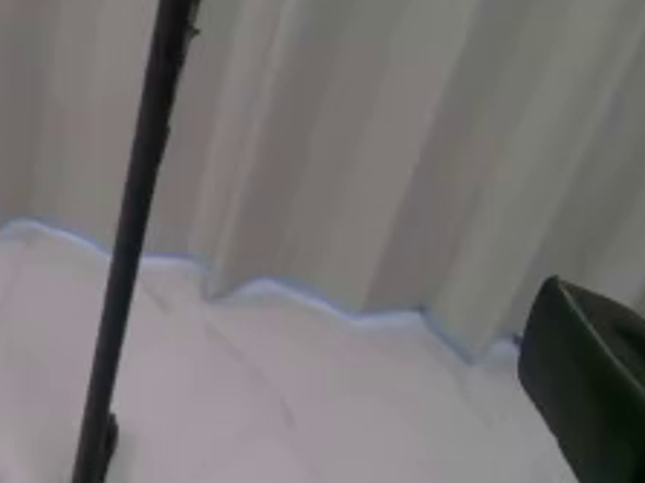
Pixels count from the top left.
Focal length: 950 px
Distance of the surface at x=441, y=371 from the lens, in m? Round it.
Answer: about 1.5 m
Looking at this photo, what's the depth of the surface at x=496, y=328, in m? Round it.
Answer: about 1.5 m
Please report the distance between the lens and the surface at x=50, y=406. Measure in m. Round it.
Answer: about 1.2 m
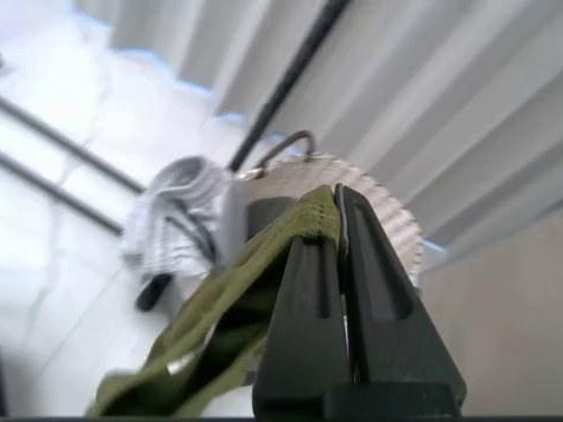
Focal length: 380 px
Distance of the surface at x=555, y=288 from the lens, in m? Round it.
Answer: about 1.0 m
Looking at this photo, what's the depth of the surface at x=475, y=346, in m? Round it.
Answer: about 1.1 m
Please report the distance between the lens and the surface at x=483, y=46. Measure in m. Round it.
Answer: about 1.0 m
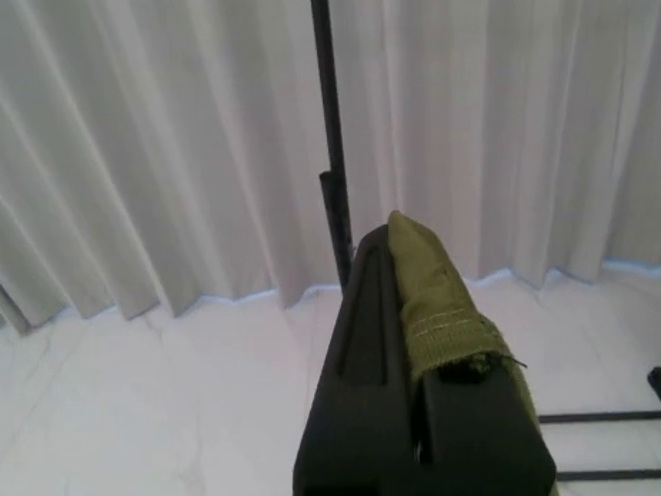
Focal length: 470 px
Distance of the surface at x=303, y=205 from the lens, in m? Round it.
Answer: about 1.4 m
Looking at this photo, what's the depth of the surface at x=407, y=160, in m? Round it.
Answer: about 1.3 m
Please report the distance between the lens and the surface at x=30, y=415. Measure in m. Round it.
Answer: about 1.3 m
